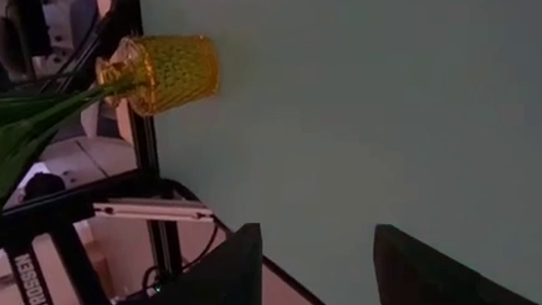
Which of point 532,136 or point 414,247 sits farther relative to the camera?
point 532,136

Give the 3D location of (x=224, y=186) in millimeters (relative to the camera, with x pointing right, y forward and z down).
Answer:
(-50, 438, 36)

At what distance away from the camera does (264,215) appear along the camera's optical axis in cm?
39.1

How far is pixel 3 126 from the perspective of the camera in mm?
281

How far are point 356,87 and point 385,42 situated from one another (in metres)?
0.036

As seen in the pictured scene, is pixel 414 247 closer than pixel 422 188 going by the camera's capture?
Yes

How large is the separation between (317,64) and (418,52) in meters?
0.079

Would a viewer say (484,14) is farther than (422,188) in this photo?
No

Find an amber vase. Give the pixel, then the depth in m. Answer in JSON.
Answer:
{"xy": [165, 69], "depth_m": 0.355}

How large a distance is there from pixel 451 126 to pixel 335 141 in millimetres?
90

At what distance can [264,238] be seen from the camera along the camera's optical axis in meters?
0.403

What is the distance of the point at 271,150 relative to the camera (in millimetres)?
354

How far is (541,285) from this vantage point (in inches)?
7.99

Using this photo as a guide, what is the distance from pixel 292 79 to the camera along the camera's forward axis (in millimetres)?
309

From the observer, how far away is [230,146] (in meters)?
0.404

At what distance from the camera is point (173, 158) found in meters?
0.518

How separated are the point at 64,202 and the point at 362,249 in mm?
368

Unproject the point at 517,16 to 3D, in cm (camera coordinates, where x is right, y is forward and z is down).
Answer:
(11.2, 18.1, -6.1)
